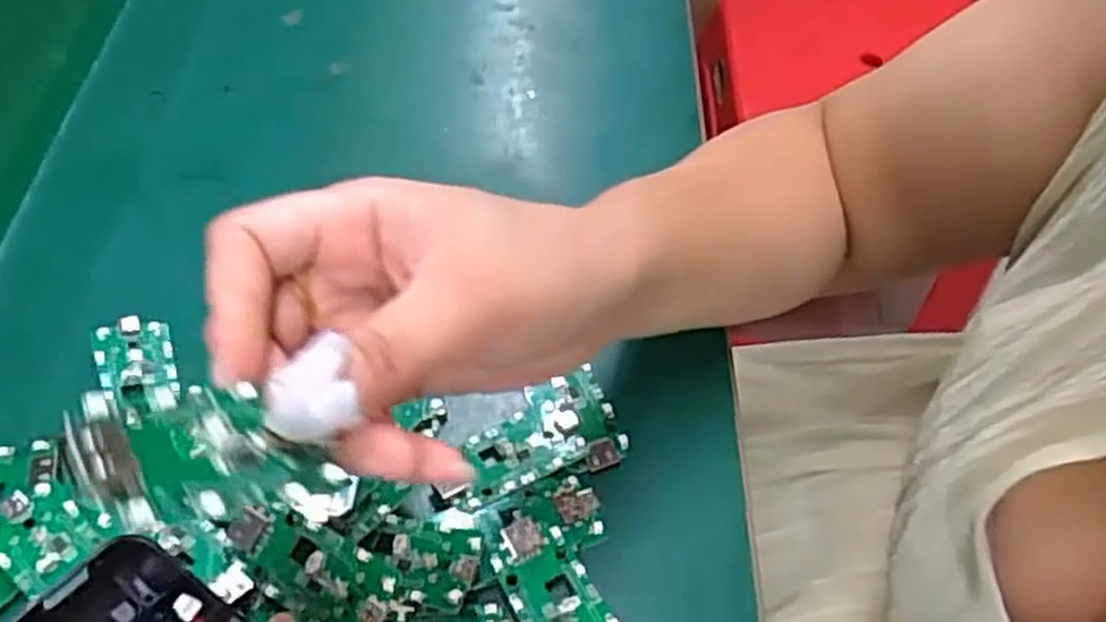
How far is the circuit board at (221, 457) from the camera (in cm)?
18.6
